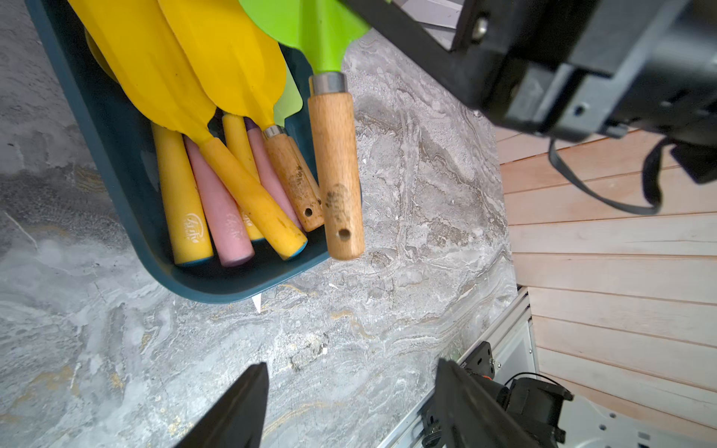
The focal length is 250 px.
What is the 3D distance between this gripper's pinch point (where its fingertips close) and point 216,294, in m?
0.10

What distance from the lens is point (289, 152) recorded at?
205mm

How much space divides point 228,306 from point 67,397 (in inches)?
4.05

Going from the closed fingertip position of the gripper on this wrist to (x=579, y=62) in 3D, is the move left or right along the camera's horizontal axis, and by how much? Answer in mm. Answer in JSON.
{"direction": "right", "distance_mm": 66}

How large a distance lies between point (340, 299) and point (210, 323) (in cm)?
12.9

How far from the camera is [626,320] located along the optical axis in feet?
1.57

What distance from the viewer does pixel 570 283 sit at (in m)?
0.53

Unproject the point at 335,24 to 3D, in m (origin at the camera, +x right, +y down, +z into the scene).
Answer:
(-0.007, -0.079, 0.104)

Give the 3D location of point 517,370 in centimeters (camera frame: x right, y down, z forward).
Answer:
(35.6, 28.4, 54.0)

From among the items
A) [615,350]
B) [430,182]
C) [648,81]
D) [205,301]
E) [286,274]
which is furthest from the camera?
[615,350]

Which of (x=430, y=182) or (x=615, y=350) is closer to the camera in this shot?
(x=430, y=182)

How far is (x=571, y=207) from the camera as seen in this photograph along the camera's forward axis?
0.50 metres

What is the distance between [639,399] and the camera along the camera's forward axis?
49.1 centimetres

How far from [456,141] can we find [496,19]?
38.6 centimetres

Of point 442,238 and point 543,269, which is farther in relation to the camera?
point 543,269

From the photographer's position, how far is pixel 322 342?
27.0 centimetres

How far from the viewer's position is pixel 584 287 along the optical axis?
1.694ft

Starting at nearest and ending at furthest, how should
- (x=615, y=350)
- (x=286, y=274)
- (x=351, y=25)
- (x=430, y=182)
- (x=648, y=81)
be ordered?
(x=648, y=81) < (x=351, y=25) < (x=286, y=274) < (x=430, y=182) < (x=615, y=350)

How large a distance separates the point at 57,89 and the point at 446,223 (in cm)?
43.4

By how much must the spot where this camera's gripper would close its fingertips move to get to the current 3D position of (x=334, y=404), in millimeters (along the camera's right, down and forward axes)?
(-19, 130, 181)

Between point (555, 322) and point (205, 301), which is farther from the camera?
point (555, 322)

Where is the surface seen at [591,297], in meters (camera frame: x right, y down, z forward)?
(0.490, 0.131, 0.512)

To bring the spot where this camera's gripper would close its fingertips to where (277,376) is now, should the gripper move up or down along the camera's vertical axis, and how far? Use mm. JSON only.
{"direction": "down", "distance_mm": 82}

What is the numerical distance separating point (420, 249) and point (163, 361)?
0.31 m

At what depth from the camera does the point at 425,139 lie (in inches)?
15.24

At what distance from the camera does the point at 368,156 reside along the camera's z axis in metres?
0.32

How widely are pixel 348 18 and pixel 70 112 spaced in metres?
0.20
